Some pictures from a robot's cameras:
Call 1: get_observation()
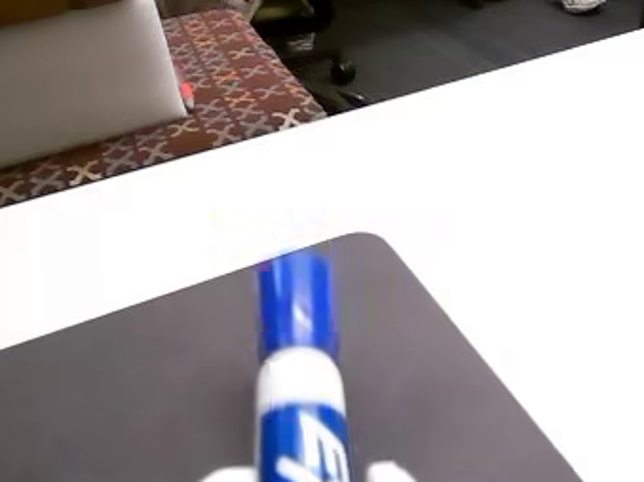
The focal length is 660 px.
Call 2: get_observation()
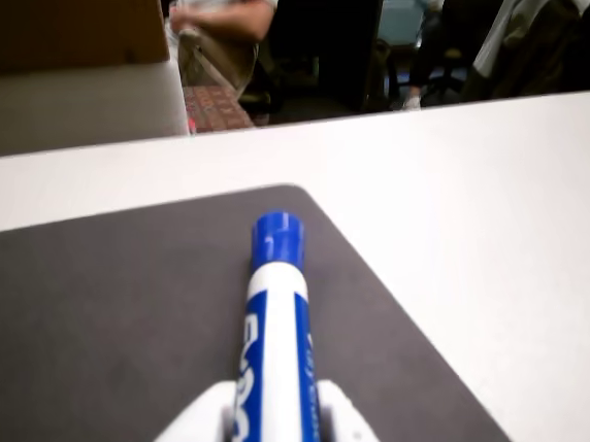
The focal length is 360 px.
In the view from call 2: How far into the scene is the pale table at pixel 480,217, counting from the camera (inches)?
About 6 inches.
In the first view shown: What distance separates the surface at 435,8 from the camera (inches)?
About 93 inches.
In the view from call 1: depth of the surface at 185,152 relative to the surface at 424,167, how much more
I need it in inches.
About 12 inches.
